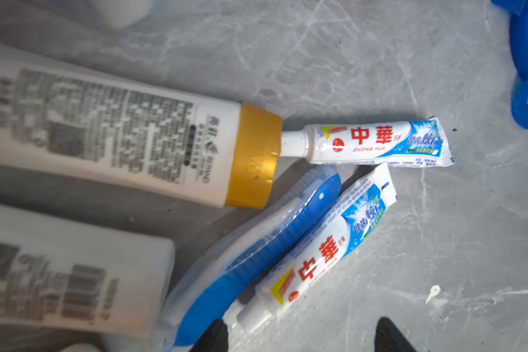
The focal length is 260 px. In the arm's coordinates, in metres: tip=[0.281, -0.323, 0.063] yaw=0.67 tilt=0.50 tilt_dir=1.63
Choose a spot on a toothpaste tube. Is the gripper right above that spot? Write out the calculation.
Toothpaste tube: pixel (322, 254)
Where the gripper would land: (285, 296)
Error right in the picture ≈ 0.019 m
Error up in the picture ≈ 0.016 m
Picture right, in the arm's axes = (cos(yaw), sin(yaw)) = (cos(0.67), sin(0.67)) = (0.784, 0.621)
Picture up, in the arm's axes = (-sin(yaw), cos(yaw)) = (-0.621, 0.784)
Move = error right · picture right + error up · picture up = 0.019 · (0.784, 0.621) + 0.016 · (-0.621, 0.784) = (0.005, 0.024) m
Goal = tip + move = (0.281, -0.323) + (0.005, 0.024) = (0.286, -0.299) m
Length of the move = √(0.005² + 0.024²) = 0.025 m
Lined up (within 0.02 m)? 0.025 ≥ 0.02, so no
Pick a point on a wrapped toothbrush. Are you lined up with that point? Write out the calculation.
Wrapped toothbrush: pixel (261, 254)
Where the gripper would land: (285, 296)
Error right in the picture ≈ -0.011 m
Error up in the picture ≈ 0.019 m
Picture right, in the arm's axes = (cos(yaw), sin(yaw)) = (cos(0.67), sin(0.67)) = (0.784, 0.621)
Picture up, in the arm's axes = (-sin(yaw), cos(yaw)) = (-0.621, 0.784)
Move = error right · picture right + error up · picture up = -0.011 · (0.784, 0.621) + 0.019 · (-0.621, 0.784) = (-0.020, 0.008) m
Goal = tip + move = (0.281, -0.323) + (-0.020, 0.008) = (0.261, -0.315) m
Length of the move = √((-0.020)² + 0.008²) = 0.022 m
Lined up (within 0.02 m)? 0.022 ≥ 0.02, so no
